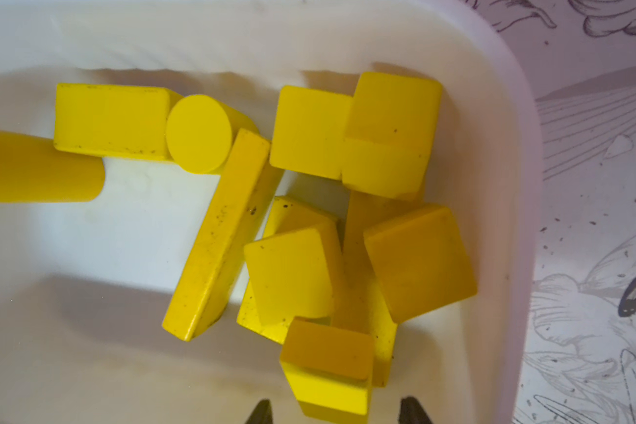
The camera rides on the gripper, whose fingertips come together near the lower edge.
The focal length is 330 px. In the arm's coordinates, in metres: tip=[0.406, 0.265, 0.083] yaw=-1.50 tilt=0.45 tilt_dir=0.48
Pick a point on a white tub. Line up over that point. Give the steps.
White tub: pixel (521, 197)
Spot straight below the gripper: (344, 396)
Offset right in the image ≈ 0.048 m
Offset up in the image ≈ 0.059 m
Image right, in the arm's axes = (cos(yaw), sin(yaw)) = (cos(-1.50), sin(-1.50)) = (0.071, -0.997)
Image up, in the arm's axes = (-sin(yaw), cos(yaw)) = (0.997, 0.071)
Move = offset right * image right + offset up * image up = 0.048 * (0.071, -0.997) + 0.059 * (0.997, 0.071) = (0.062, -0.044) m
New position = tip + move = (0.406, 0.265) + (0.062, -0.044) = (0.468, 0.221) m
Length of the move = sqrt(0.062^2 + (-0.044)^2) = 0.076 m
Lined up already (within 0.02 m)? 0.076 >= 0.02, so no
